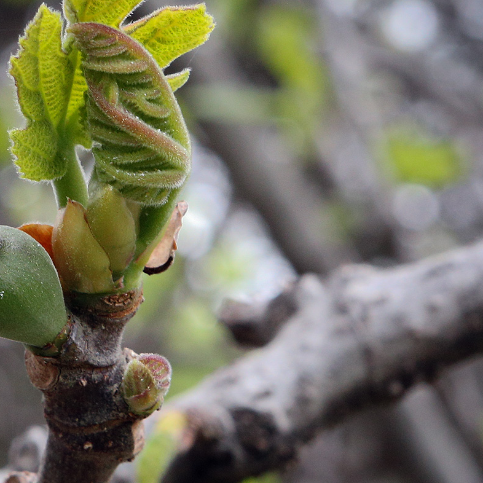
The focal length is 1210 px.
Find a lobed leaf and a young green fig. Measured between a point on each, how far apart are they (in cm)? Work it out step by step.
Lobed leaf: at (131, 115), depth ≈ 15.6 cm
Young green fig: at (5, 285), depth ≈ 15.2 cm
Gap in the image plane ≈ 2.7 cm
Depth gap = 15.6 - 15.2 = 0.4 cm
Distance = √(gap in the image plane² + depth gap²) = √(2.7² + 0.4²) = 2.7 cm
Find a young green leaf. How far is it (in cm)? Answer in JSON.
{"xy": [98, 7], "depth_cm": 16.0}
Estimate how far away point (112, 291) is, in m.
0.168
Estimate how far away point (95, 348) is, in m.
0.168
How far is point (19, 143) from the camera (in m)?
0.164
